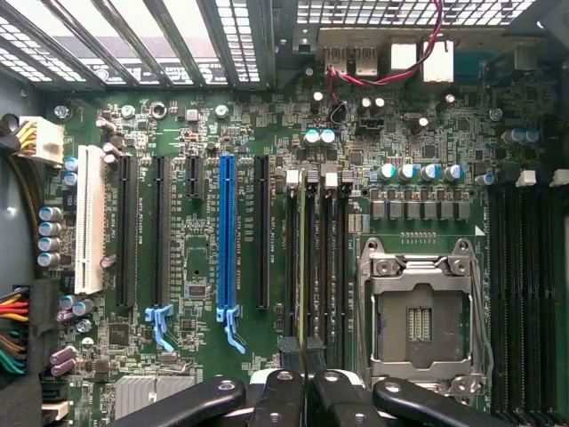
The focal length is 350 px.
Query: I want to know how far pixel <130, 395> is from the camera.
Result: Depth: 20.2 centimeters.
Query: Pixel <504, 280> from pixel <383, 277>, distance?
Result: The distance is about 7.6 centimeters.
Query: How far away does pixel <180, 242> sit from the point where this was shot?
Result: Depth: 21.5 centimeters.
